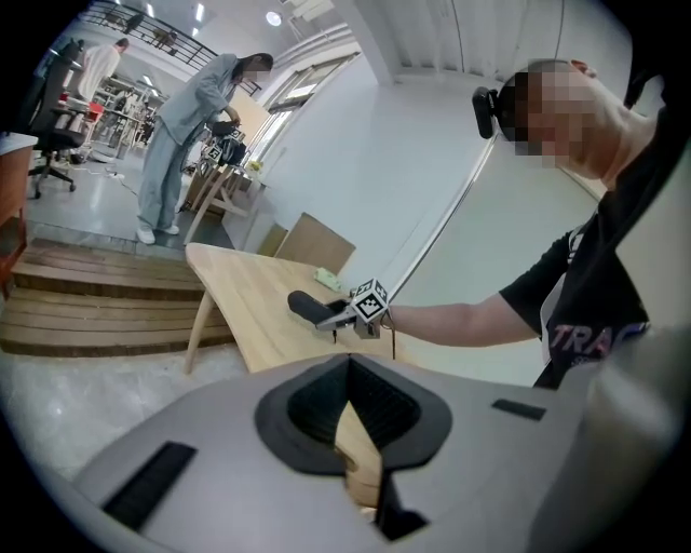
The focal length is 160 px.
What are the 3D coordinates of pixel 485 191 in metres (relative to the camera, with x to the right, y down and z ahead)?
(0.970, -0.579, 0.846)

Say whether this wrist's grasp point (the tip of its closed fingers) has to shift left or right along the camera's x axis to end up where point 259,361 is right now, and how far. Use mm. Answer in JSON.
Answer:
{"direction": "left", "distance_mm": 176}

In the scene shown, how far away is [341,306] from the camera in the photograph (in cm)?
48.3

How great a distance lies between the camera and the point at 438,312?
364 mm

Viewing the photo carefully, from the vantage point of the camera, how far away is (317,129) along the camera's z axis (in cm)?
142.5

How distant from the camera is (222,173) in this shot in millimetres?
914

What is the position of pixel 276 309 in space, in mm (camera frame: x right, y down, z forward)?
(-202, 102, 451)

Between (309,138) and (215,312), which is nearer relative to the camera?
(215,312)

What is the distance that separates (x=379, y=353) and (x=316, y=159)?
5.471 ft

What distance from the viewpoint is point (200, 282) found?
35.90 inches

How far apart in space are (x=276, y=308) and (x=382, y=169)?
1.144m

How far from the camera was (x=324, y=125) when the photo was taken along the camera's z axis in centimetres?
138.2

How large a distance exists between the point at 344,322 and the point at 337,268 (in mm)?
735

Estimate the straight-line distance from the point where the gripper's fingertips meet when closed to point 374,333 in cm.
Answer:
34.4

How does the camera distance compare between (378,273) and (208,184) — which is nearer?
(378,273)

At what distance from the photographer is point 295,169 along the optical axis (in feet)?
4.887

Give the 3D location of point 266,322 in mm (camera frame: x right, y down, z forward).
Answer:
(-202, 121, 380)

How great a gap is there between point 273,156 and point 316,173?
0.987 m

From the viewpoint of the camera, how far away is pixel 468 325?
0.319 m

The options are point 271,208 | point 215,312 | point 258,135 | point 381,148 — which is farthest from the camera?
point 258,135

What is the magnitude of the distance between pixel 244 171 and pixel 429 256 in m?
1.580

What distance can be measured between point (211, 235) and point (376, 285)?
183.2 centimetres

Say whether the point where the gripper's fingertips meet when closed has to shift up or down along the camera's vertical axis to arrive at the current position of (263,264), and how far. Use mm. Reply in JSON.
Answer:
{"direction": "up", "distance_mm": 100}

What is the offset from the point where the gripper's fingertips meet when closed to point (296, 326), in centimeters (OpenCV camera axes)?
(-14.8, 9.4, 32.8)

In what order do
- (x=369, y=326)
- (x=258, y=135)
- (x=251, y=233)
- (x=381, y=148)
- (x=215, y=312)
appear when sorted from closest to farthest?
(x=369, y=326)
(x=215, y=312)
(x=381, y=148)
(x=251, y=233)
(x=258, y=135)

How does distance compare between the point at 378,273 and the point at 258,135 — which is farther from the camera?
the point at 258,135

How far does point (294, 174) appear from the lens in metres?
1.485
